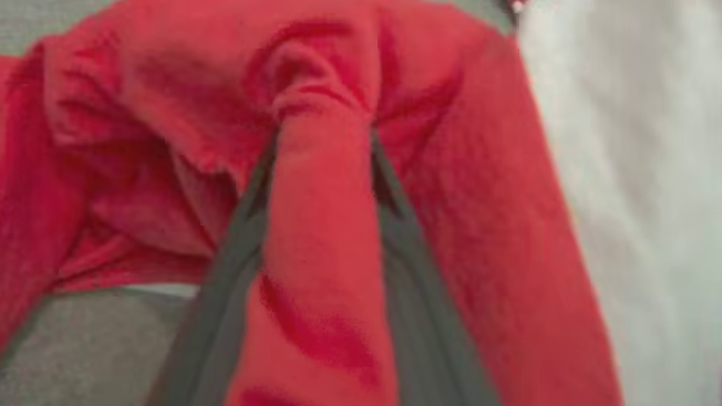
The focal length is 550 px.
Estimate the distance between the camera and point (150, 257). Measure in inches.
approx. 6.6 inches
What distance is point (21, 285) from the camera at? Measure in inches.
approx. 5.7 inches
Work out how far point (138, 284) is from the camera's viewpoint. Measure in inches.
approx. 6.7 inches
I'm checking: point (29, 260) further than 2.4 inches from the camera? Reply YES or NO.
YES
Distance, point (53, 256) to point (125, 389)? Measure in inches.
approx. 1.7 inches
Range to point (125, 389)? Measure in inches.
approx. 6.3 inches
